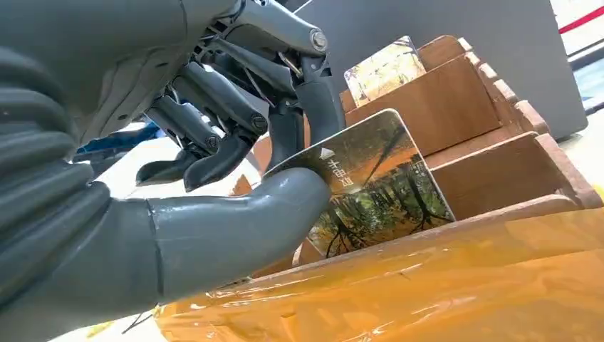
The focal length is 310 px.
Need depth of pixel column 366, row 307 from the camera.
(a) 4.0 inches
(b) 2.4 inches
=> a
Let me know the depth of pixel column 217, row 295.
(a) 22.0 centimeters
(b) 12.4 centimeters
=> b
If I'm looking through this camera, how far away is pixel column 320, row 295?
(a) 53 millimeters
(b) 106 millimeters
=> b
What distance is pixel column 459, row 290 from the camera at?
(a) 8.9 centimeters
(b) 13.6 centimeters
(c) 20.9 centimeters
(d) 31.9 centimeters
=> a
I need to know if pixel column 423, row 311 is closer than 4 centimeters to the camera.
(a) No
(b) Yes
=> a
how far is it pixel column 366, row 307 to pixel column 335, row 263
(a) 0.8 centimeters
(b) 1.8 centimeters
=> b
